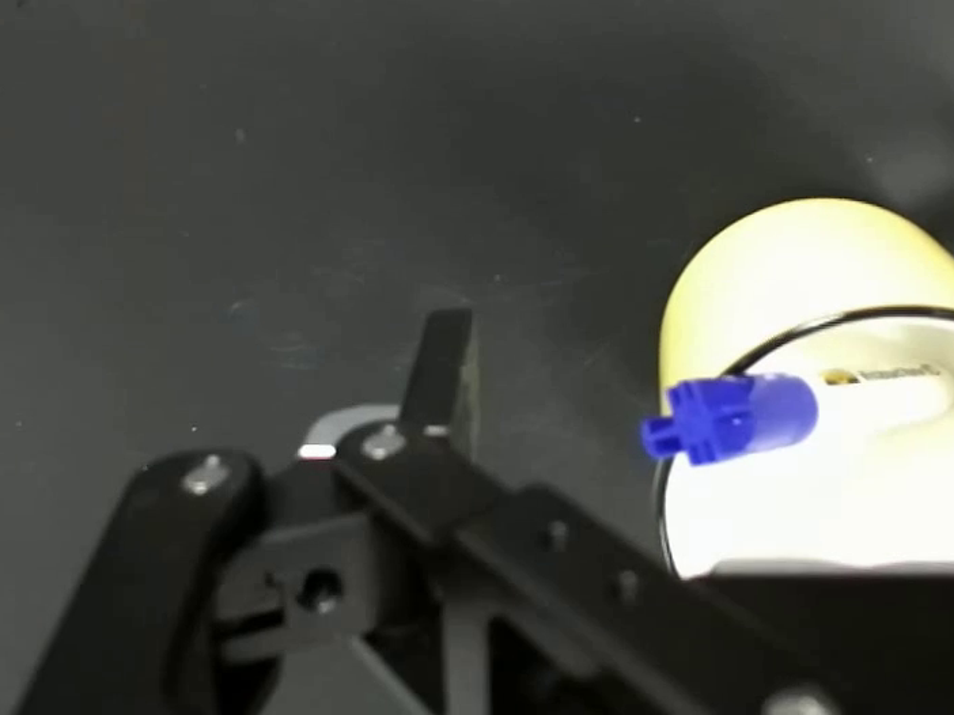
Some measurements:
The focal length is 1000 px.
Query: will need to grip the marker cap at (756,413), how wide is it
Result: Roughly 14mm
